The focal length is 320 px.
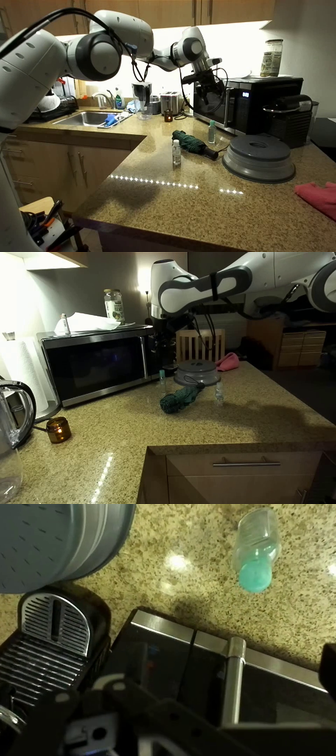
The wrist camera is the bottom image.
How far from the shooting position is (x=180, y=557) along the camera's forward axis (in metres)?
0.352

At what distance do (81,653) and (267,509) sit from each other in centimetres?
26.7

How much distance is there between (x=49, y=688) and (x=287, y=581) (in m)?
0.288

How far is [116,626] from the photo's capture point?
0.438 meters

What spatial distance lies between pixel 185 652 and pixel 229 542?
0.125 metres

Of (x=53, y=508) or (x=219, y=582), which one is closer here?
(x=53, y=508)

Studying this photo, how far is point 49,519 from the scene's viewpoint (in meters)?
0.269

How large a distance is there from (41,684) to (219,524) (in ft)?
0.856

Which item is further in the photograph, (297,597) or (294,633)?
(294,633)

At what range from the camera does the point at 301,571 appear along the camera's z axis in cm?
32.7

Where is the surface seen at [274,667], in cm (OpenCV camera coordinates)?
(12.2, 4.3, 36.2)

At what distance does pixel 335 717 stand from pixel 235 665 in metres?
0.128

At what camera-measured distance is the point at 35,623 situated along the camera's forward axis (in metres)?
0.387

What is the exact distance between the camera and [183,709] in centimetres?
9.6

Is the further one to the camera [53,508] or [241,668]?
[241,668]

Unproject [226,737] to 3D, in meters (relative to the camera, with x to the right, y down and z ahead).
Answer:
(0.015, 0.027, 0.082)

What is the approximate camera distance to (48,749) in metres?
0.086

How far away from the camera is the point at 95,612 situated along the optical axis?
381 millimetres

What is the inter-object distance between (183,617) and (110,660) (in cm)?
12.3

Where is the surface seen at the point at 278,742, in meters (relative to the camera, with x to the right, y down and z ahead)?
(0.031, 0.032, 0.090)

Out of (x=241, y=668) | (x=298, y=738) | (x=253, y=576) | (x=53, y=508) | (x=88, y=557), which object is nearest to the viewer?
(x=298, y=738)

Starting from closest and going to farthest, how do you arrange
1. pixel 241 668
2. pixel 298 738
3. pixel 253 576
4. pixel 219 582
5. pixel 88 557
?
pixel 298 738, pixel 253 576, pixel 241 668, pixel 88 557, pixel 219 582

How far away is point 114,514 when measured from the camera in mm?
310
